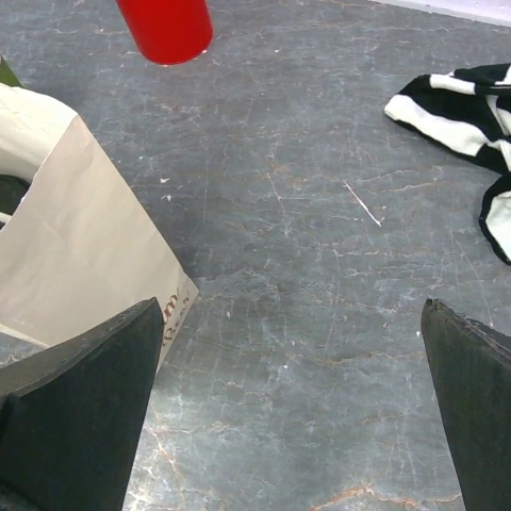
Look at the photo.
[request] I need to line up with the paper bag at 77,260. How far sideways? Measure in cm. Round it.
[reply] 13 cm to the left to line up with the paper bag at 77,260.
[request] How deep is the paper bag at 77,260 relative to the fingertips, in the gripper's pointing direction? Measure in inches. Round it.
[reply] 4 in along the approach axis.
